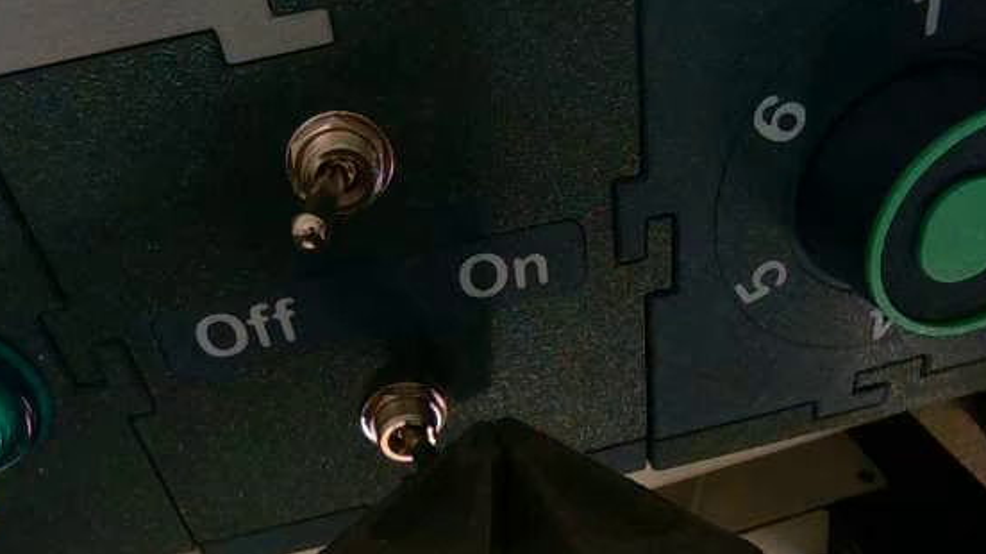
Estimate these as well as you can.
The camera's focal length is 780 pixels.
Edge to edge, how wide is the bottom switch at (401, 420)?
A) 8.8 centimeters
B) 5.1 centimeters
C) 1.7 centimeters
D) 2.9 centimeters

C

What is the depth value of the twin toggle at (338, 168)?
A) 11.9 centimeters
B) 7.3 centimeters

A

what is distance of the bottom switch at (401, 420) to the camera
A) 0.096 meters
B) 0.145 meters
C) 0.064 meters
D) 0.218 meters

B

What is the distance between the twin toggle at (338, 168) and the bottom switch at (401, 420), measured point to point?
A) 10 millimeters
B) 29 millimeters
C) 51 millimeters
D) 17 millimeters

C

